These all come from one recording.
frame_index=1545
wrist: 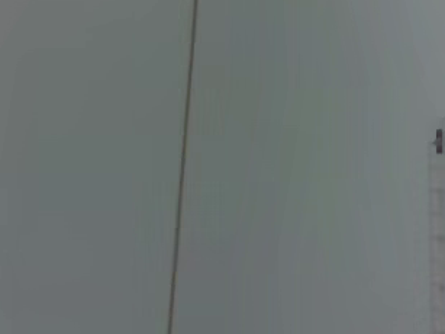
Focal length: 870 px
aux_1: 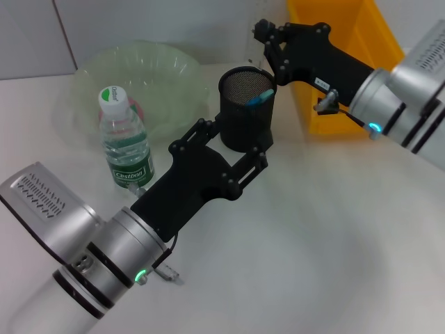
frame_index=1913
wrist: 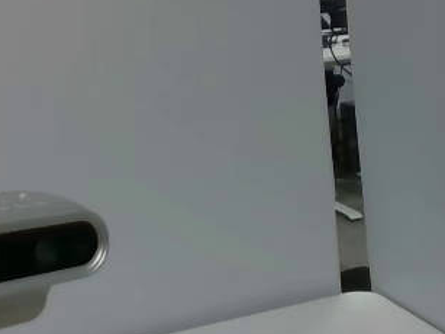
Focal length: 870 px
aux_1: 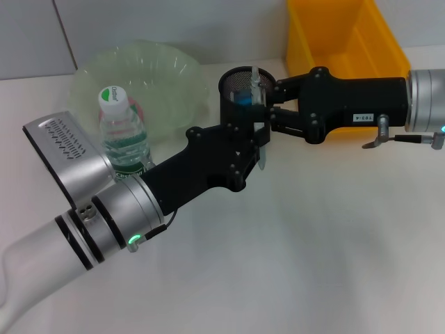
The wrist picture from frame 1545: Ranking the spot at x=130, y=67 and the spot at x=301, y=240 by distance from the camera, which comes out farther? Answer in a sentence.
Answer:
Looking at the spot at x=130, y=67 and the spot at x=301, y=240, the one further back is the spot at x=130, y=67.
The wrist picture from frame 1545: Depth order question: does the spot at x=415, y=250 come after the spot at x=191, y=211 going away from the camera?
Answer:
No.
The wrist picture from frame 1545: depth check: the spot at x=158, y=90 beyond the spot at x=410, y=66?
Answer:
Yes.
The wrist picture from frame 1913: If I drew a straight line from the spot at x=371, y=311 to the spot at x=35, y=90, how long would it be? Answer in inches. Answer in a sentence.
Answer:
The 3D distance between the spot at x=371, y=311 and the spot at x=35, y=90 comes to 15.1 inches.
